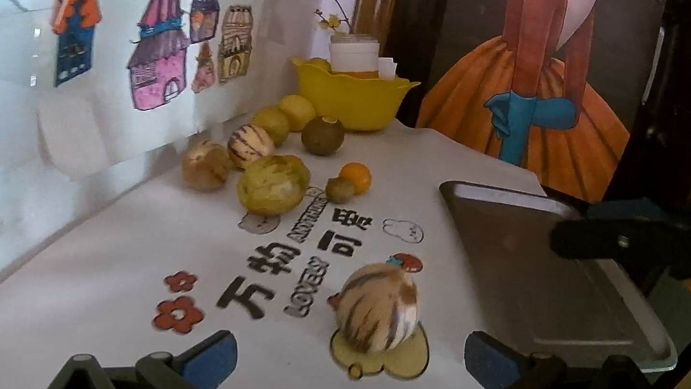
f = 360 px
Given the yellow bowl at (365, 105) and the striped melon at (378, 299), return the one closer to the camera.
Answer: The striped melon.
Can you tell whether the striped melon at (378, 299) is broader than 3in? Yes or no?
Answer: No.
